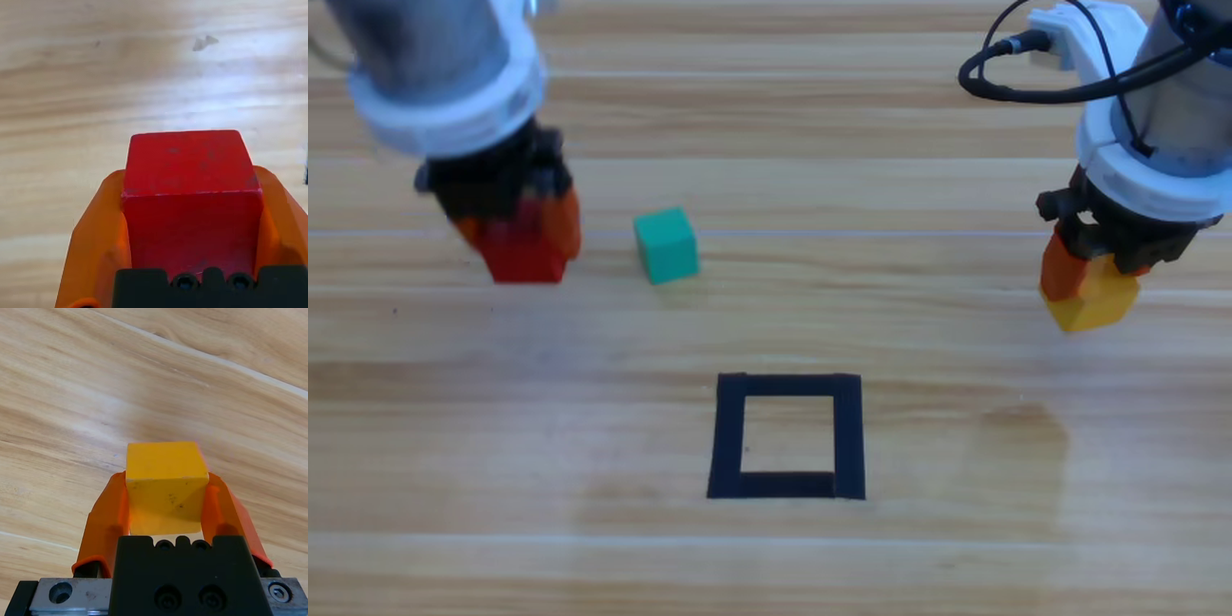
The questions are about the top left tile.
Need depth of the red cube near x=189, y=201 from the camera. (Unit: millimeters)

108

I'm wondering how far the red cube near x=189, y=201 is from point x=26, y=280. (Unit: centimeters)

28.2

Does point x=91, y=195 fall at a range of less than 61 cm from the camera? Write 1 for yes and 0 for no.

1

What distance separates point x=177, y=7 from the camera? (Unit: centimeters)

24.2

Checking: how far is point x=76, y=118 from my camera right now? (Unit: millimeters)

274

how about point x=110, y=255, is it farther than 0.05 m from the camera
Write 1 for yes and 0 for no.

1

